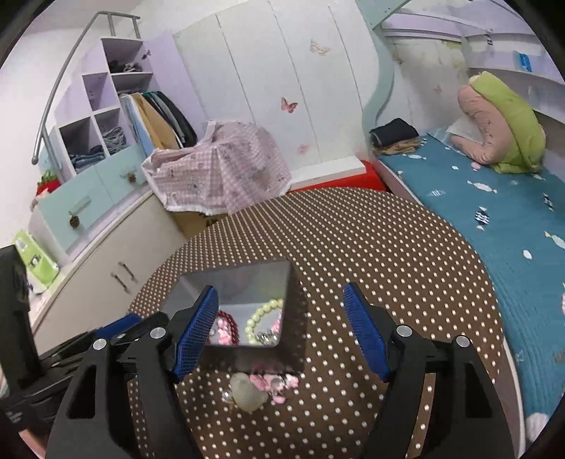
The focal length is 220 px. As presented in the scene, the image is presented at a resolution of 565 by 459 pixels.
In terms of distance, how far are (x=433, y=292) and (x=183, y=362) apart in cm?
23.4

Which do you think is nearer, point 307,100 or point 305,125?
point 307,100

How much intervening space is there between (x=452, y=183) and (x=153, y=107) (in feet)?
5.797

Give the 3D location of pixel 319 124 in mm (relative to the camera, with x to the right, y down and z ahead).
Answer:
(305, -823, 1455)

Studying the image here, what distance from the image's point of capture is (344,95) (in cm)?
129.9

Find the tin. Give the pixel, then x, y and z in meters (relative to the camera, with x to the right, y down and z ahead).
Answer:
(292, 317), at (0.012, 0.070, 0.174)

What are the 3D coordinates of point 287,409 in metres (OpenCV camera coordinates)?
(0.008, 0.151, 0.146)

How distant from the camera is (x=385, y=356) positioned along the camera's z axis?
0.203 feet

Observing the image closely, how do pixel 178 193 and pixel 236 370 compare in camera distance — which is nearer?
pixel 236 370

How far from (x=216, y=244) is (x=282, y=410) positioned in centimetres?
33.5

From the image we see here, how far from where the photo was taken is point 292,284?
0.625ft

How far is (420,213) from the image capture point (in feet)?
0.954

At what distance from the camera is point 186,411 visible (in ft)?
0.519

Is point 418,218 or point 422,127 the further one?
point 422,127

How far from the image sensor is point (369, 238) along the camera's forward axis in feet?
0.959

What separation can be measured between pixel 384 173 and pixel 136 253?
1484 millimetres

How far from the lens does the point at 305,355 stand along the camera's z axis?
188mm

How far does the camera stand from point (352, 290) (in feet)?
0.348
